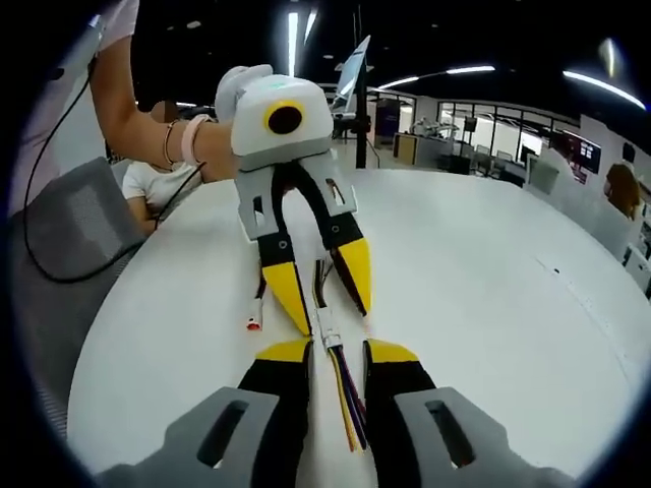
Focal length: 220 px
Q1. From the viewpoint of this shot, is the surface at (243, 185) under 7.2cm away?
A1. Nope

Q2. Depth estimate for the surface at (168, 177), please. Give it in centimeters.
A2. 58.9cm

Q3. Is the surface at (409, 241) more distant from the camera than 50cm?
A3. Nope

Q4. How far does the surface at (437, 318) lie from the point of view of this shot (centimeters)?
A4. 14.8cm

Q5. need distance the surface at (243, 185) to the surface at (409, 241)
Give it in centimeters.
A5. 18.9cm

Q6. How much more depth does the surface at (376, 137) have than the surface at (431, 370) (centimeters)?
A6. 526.5cm

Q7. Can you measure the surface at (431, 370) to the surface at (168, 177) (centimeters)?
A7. 89.3cm

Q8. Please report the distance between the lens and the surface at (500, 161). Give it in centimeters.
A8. 345.3cm

